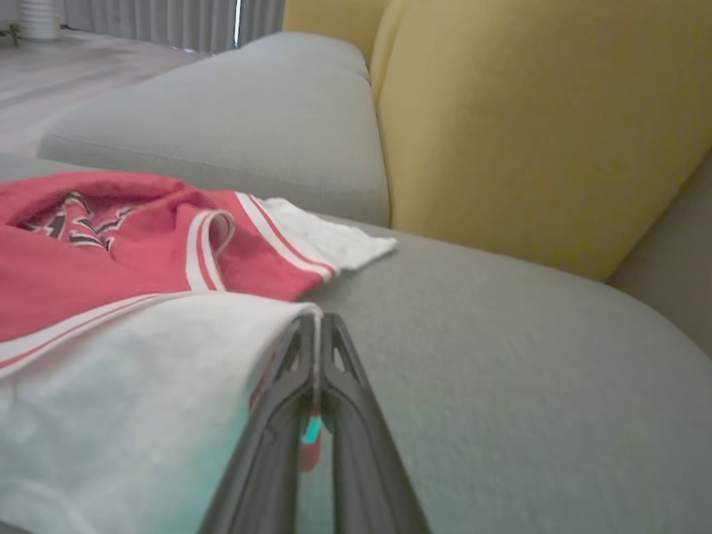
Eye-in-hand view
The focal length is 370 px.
Would the yellow back cushion at (x=549, y=112) be farther from the viewpoint than the red jersey at (x=23, y=259)? Yes or no?
Yes.
Which of these two is further from the camera: point (x=142, y=60), point (x=359, y=193)?
Point (x=142, y=60).
Find the depth of point (x=570, y=293).
~378mm.
What is the distance between the camera and point (x=374, y=347)?
~226mm.
Checking: how far is the yellow back cushion at (x=549, y=112) from the red jersey at (x=23, y=259)?
~482mm.
How far from point (x=570, y=293) is point (x=359, y=193)?
~311mm.
Are the camera and point (x=504, y=73) separated by more than 730mm? Yes or no?
No.
Which of point (x=333, y=111) and point (x=13, y=101) is the camera farther from?
Point (x=13, y=101).
